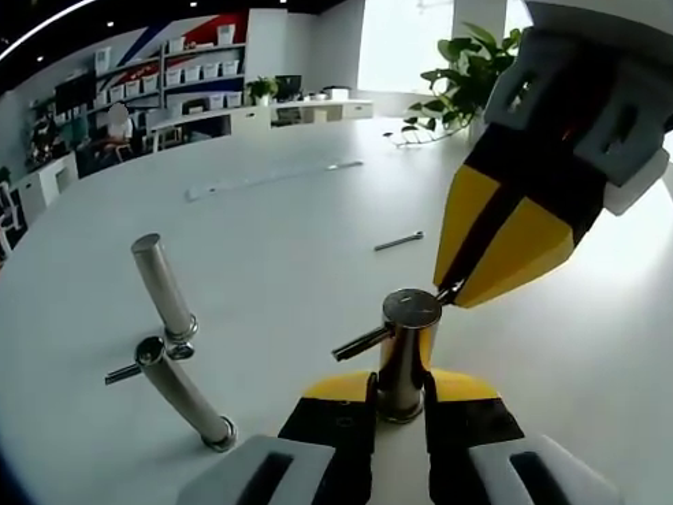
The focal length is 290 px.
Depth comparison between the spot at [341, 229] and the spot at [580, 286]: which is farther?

The spot at [341, 229].

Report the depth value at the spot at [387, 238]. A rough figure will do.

26 cm.

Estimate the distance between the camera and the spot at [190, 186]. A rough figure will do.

42 cm.

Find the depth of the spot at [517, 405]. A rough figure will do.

11 cm.

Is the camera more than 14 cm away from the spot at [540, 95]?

No.

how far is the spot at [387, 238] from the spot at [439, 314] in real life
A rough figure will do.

17 cm.

